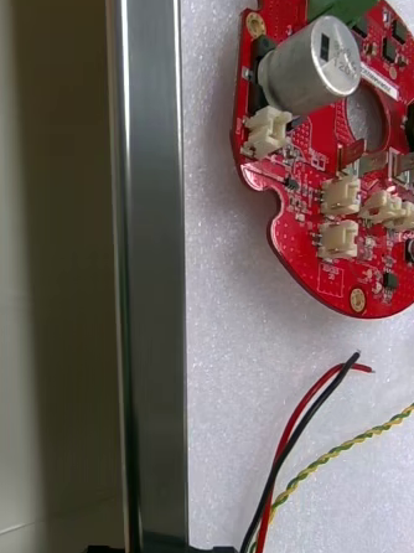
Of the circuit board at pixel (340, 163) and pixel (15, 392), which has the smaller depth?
pixel (15, 392)
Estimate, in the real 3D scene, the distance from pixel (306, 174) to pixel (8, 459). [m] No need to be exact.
0.11 m
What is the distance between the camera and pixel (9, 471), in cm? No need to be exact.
10 cm
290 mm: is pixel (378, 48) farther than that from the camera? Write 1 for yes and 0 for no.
0
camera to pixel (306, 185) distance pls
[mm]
140 mm
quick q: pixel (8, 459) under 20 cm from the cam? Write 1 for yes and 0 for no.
1
